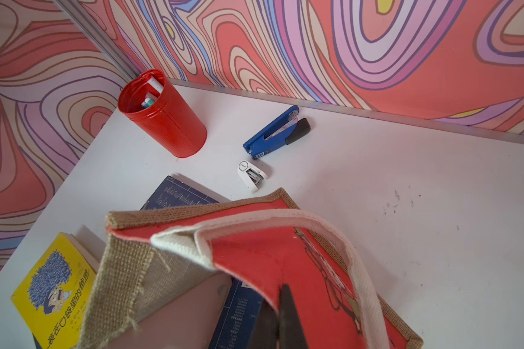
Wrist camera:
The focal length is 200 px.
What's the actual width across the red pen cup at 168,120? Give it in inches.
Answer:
3.8
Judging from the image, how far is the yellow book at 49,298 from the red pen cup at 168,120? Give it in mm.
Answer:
400
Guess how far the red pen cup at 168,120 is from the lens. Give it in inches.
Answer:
16.3
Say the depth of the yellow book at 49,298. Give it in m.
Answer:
0.396
